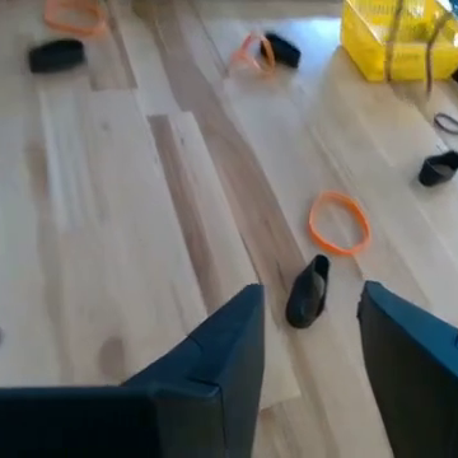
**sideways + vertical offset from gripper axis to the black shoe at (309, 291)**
Move the gripper 1.1 cm right and 9.3 cm down.

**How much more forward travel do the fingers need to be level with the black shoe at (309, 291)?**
Something like 16.9 cm.

